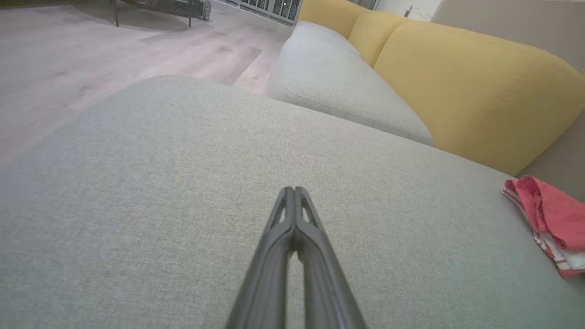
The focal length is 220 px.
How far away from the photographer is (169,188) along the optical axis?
0.220 metres

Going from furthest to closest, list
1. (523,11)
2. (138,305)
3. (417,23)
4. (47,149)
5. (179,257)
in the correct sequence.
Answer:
(417,23) → (523,11) → (47,149) → (179,257) → (138,305)

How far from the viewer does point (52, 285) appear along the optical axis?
0.141 m

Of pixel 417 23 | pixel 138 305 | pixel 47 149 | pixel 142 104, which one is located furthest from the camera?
pixel 417 23

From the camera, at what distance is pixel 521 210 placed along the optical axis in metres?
0.392

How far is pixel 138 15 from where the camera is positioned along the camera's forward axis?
1878mm

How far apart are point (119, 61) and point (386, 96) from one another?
135.5cm

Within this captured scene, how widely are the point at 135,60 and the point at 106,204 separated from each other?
136.7cm

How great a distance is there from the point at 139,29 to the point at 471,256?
2.190 meters

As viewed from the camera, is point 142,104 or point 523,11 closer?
point 142,104

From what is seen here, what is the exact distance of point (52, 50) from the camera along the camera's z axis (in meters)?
1.043

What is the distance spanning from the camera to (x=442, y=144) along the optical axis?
29.19 inches

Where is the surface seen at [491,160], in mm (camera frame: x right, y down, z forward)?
(658, 11, 704)

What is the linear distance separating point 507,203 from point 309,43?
106.9 centimetres

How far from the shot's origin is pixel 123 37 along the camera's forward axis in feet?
4.630

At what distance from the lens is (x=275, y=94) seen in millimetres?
681

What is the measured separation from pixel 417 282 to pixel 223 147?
265 millimetres

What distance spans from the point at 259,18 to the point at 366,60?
2.273 m

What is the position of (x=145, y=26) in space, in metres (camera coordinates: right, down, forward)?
(-1.146, -1.032, 1.705)

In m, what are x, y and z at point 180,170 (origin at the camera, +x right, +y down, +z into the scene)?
(-0.119, 0.014, 0.240)

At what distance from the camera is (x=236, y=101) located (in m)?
0.407

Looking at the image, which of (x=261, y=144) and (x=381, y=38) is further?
(x=381, y=38)

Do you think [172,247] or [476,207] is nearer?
[172,247]
